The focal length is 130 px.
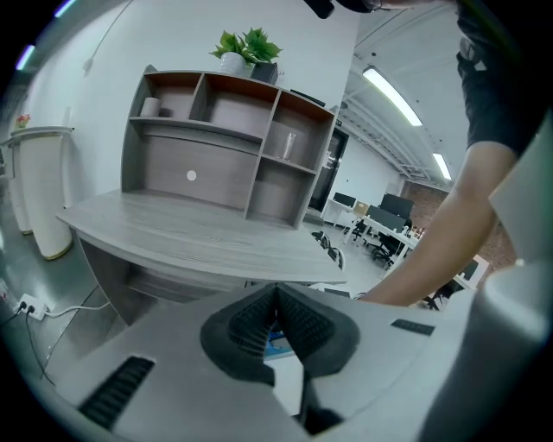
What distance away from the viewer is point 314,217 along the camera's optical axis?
3.52 meters

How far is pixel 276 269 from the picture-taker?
1.023ft

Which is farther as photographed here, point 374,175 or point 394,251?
point 374,175

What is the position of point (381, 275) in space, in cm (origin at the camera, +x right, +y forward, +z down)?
(192.9, 188.5, 103.1)

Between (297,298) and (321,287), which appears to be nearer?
(297,298)

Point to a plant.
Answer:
(250, 48)

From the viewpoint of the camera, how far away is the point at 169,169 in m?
0.52

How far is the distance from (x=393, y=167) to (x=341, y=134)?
98.42 inches

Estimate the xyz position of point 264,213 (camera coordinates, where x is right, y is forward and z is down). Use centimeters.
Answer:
(-5.9, 70.0, -3.2)

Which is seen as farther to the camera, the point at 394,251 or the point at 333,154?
the point at 333,154

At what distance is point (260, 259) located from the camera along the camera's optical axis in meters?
0.33

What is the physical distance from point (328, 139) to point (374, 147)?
13.356 ft

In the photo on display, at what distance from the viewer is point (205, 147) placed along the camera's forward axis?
519mm

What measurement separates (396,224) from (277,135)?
7.772 ft

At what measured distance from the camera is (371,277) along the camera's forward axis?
177.8 centimetres

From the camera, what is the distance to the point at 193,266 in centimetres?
23.5

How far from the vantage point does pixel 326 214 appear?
12.757ft

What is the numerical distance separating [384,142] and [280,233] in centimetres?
436.2
